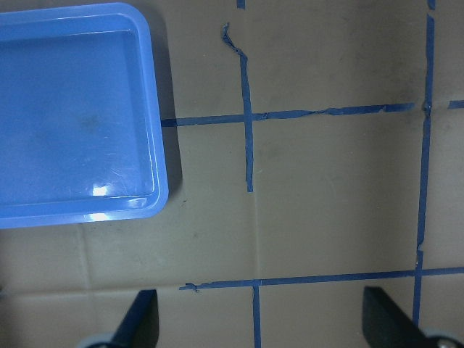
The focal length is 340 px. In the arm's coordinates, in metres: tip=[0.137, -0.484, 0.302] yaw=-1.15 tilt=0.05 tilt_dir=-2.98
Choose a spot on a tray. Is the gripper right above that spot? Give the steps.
Tray: at (87, 123)
Spot straight below the gripper: (245, 184)
Gap right in the picture ≈ -0.210 m
Gap up in the picture ≈ 0.089 m
Picture right, in the arm's axes = (cos(yaw), sin(yaw)) = (cos(-1.15), sin(-1.15)) = (0.408, -0.913)
Picture up, in the arm's axes = (-sin(yaw), cos(yaw)) = (0.913, 0.408)
Move = gap right * picture right + gap up * picture up = -0.210 * (0.408, -0.913) + 0.089 * (0.913, 0.408) = (-0.004, 0.228) m
Goal = tip + move = (0.137, -0.484) + (-0.004, 0.228) = (0.133, -0.256) m
Length of the move = sqrt((-0.004)^2 + 0.228^2) = 0.228 m
Lined up (within 0.02 m)? 0.228 >= 0.02, so no
